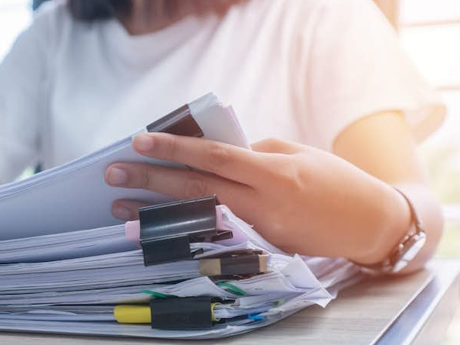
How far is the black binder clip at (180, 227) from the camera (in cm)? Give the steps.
Edges: (141, 248), (232, 233)
Actual size ≈ 5.1 cm
Size in pixels = sqrt((232 - 141)^2 + (248 - 233)^2) = 92 px
Focal length ≈ 600 px
Distance = focal length * actual size / size in pixels = 600 * 5.1 / 92 = 33.3 cm
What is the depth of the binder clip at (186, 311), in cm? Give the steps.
Edges: (150, 314), (212, 313)
Actual size ≈ 3.5 cm
Size in pixels = sqrt((212 - 150)^2 + (314 - 313)^2) = 62 px
Distance = focal length * actual size / size in pixels = 600 * 3.5 / 62 = 33.9 cm
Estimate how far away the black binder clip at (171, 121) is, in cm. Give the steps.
Edges: (146, 129), (202, 130)
Actual size ≈ 3.2 cm
Size in pixels = sqrt((202 - 146)^2 + (130 - 129)^2) = 56 px
Distance = focal length * actual size / size in pixels = 600 * 3.2 / 56 = 34.3 cm
